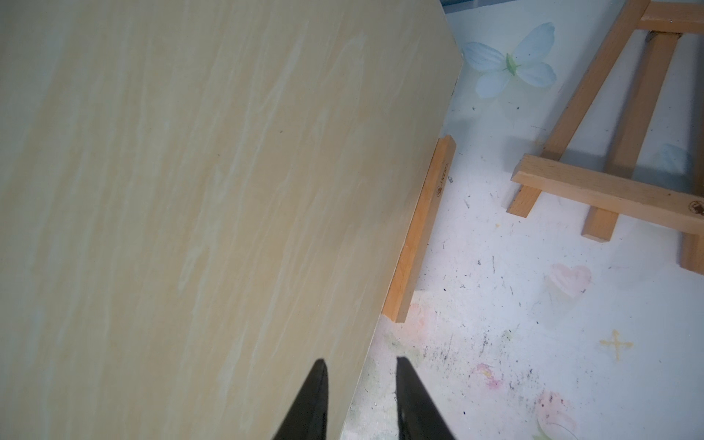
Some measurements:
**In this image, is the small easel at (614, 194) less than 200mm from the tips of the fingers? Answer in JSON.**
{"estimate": false}

